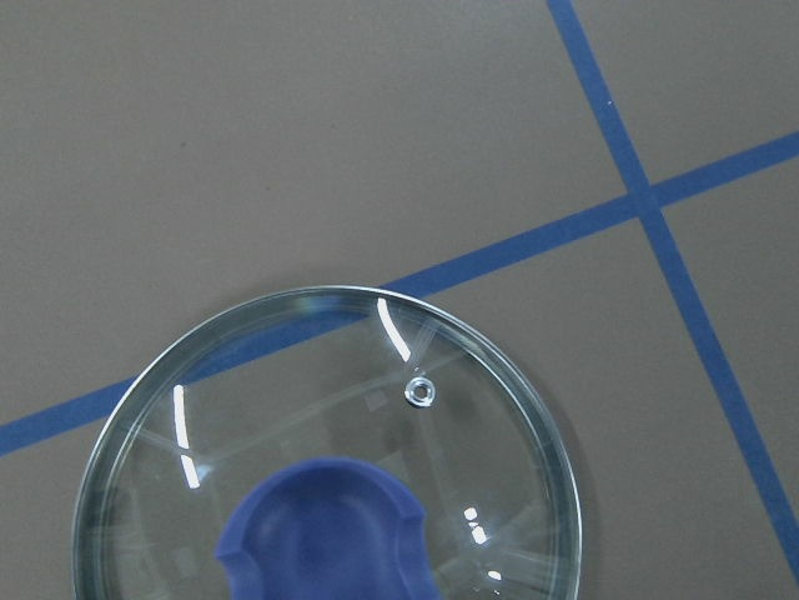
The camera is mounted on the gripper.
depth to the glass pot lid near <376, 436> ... 21.6 cm
